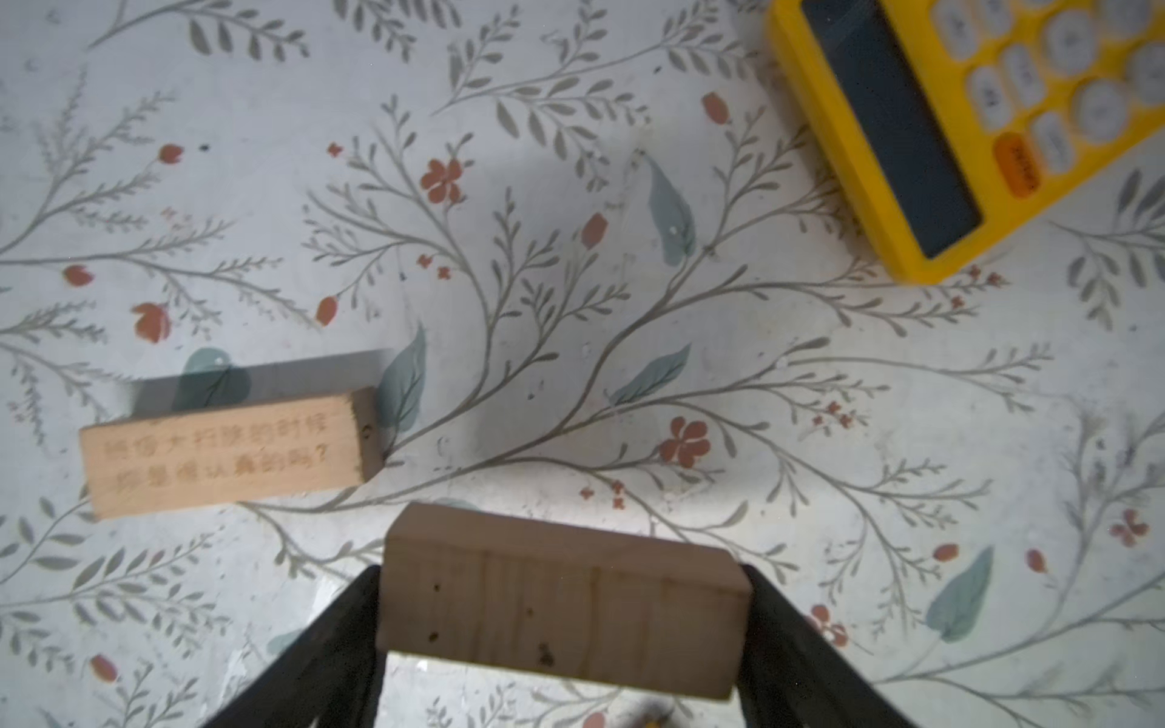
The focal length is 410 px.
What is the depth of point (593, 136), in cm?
12.4
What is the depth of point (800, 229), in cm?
12.7
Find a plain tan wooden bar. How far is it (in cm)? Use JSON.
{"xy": [560, 600], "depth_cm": 8.3}
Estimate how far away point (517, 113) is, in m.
0.123
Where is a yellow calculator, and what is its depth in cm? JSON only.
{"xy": [972, 104], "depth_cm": 11.0}
